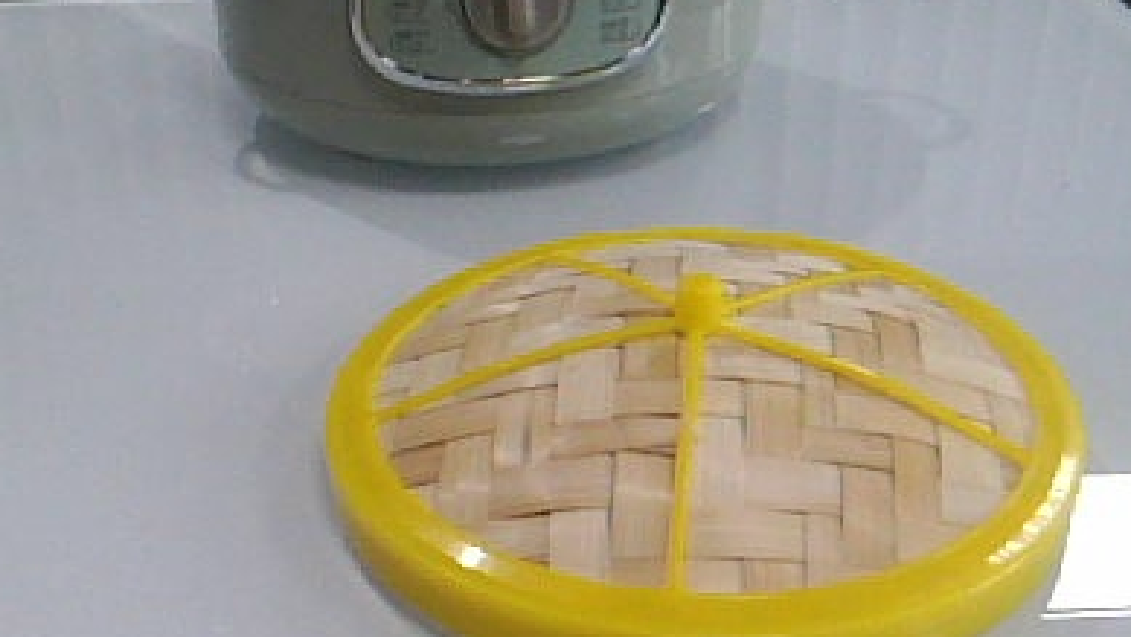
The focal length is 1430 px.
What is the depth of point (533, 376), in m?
0.407
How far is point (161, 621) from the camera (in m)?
0.373
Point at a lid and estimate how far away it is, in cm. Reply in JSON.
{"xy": [780, 455], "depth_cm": 37.4}
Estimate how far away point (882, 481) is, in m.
0.372
